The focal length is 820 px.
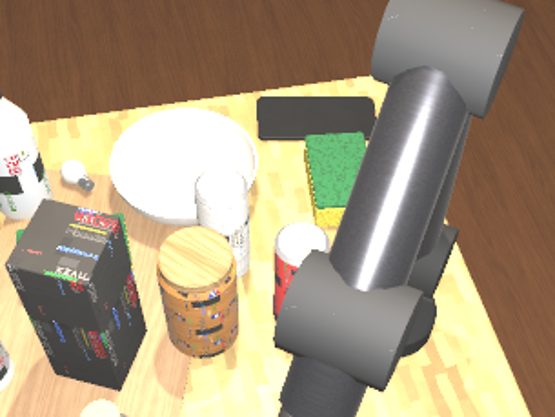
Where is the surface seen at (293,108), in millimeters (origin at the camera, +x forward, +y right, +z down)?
(1062, 21, -126)

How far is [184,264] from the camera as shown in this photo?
75.3cm

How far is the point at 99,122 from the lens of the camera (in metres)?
1.05

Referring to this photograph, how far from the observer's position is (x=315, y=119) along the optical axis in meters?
1.05

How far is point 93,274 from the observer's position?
0.68 meters

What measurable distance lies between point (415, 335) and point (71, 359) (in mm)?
339

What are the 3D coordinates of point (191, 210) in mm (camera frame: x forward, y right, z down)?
(960, -98, 3)

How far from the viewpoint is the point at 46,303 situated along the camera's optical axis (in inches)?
28.09

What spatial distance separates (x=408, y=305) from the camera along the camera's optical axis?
19.87 inches

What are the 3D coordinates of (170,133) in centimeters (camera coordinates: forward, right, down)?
(100.5, -12.7, -8.8)

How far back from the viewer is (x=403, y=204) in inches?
20.15

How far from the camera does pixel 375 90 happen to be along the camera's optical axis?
1.10 meters

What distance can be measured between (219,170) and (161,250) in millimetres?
111

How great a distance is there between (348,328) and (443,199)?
195 millimetres

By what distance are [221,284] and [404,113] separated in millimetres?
302

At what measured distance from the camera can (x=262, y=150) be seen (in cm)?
102.8
